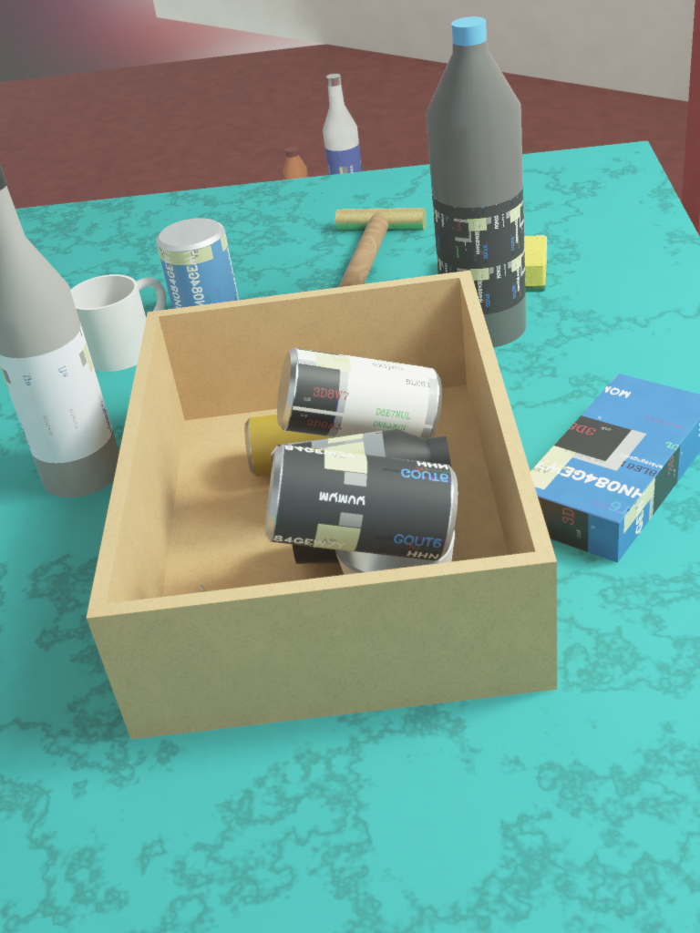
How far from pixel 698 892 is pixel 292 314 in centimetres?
60.0

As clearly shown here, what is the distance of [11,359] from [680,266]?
28.44 inches

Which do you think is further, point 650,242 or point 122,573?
point 650,242

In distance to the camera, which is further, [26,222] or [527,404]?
[26,222]

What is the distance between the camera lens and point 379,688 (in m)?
0.757

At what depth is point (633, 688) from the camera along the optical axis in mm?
759

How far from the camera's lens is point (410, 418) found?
2.839 ft

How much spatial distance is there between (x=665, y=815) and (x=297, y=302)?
55.1 cm

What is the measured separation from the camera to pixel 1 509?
1.009 metres

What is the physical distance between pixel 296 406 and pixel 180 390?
24.9cm

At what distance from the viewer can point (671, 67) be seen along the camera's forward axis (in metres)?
4.089

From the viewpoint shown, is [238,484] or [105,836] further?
[238,484]

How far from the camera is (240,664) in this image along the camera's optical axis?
2.415 feet

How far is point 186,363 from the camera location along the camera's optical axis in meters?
1.046

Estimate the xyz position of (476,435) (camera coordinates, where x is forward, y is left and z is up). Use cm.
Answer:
(100.8, -11.5, 2.8)

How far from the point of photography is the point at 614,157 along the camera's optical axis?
58.00 inches

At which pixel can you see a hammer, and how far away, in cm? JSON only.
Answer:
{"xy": [374, 234], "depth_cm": 131.7}

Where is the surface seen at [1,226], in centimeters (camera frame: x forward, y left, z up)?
(87.5, 27.6, 19.0)
